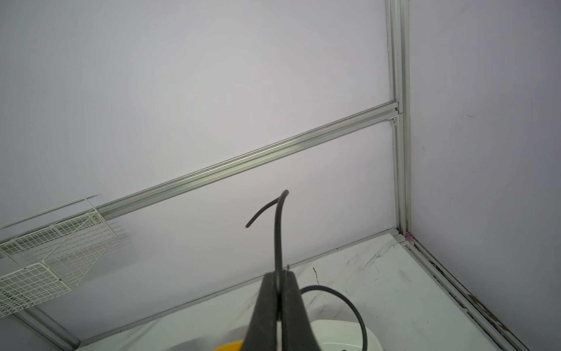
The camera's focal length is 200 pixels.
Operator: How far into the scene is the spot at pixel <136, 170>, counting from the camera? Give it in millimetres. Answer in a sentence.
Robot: It's roughly 486 mm from the lens.
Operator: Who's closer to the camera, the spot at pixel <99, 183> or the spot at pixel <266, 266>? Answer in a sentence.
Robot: That would be the spot at pixel <99, 183>.
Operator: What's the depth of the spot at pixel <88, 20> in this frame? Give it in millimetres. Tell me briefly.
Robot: 369 mm from the camera.
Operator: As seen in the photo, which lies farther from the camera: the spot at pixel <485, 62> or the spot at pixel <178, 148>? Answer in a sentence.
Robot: It would be the spot at pixel <178, 148>.
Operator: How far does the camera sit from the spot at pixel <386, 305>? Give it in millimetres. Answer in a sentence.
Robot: The spot at pixel <386, 305> sits about 486 mm away.
